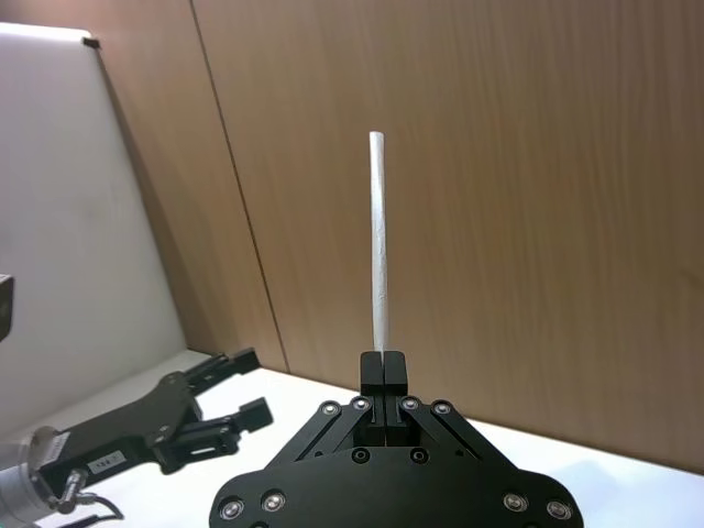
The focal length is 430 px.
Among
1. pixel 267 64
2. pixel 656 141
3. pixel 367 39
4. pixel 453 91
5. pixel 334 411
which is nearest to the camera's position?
pixel 334 411

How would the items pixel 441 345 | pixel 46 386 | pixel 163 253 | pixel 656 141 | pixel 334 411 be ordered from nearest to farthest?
pixel 334 411, pixel 656 141, pixel 441 345, pixel 46 386, pixel 163 253

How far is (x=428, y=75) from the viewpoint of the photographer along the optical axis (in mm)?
431

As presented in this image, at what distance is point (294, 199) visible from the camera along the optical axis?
618mm

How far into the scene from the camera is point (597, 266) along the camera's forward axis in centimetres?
38.5

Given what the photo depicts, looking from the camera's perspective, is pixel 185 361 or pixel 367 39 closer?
pixel 367 39

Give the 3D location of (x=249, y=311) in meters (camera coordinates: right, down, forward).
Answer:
(-0.193, 0.088, 0.795)

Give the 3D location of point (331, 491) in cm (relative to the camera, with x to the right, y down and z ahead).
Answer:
(-0.5, 5.6, 10.6)

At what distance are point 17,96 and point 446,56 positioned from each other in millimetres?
785

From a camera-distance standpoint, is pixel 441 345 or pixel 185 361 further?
pixel 185 361

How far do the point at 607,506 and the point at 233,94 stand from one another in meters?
0.663

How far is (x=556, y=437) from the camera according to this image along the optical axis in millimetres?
467

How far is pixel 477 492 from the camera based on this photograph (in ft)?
0.339

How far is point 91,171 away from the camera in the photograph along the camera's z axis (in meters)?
0.863

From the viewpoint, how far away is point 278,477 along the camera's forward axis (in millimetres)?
110

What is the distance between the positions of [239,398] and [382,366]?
2.032ft

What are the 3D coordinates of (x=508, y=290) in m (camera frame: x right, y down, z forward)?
(0.161, 0.028, 0.449)

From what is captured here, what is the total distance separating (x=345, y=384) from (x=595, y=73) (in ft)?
1.703

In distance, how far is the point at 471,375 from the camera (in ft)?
1.684

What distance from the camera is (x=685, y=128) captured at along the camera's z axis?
12.41 inches

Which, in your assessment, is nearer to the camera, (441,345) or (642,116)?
(642,116)

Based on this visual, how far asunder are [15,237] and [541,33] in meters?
0.883

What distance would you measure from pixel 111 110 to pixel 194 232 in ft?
1.071
